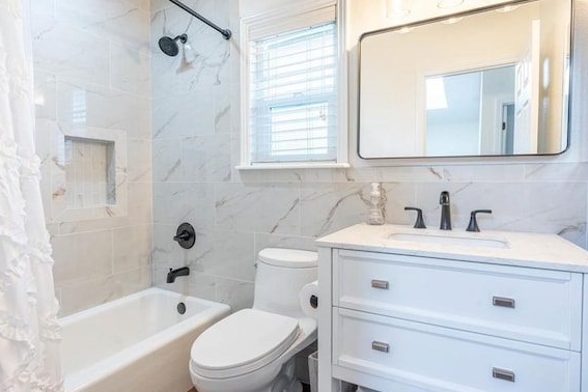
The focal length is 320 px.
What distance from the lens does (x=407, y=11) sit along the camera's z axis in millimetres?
1441

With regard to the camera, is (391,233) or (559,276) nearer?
(559,276)

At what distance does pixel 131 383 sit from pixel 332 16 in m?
2.02

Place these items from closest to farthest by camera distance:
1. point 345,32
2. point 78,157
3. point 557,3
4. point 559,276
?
point 559,276
point 557,3
point 345,32
point 78,157

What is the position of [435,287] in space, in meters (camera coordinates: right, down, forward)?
(0.45, 0.29, 1.01)

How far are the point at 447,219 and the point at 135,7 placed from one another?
239 cm

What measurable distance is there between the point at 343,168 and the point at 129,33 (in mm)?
1751

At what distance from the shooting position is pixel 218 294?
6.86 ft

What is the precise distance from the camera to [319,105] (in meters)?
1.73

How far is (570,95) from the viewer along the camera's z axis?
118 centimetres

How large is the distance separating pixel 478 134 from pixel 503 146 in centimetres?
11

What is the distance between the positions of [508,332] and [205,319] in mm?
1525

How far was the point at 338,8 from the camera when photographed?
161cm

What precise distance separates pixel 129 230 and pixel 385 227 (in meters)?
1.73

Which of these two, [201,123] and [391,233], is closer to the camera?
[391,233]

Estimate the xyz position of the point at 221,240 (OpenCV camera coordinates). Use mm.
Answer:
(-462, 280, 2060)

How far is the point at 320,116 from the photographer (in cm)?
173

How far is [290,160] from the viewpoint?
1.83 m

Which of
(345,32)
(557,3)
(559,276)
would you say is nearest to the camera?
(559,276)

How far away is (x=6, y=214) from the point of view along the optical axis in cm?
73

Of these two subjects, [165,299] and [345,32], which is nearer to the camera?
[345,32]

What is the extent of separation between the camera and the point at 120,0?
6.90 ft

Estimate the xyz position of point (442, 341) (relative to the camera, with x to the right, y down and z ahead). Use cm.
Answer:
(47, 46, 100)
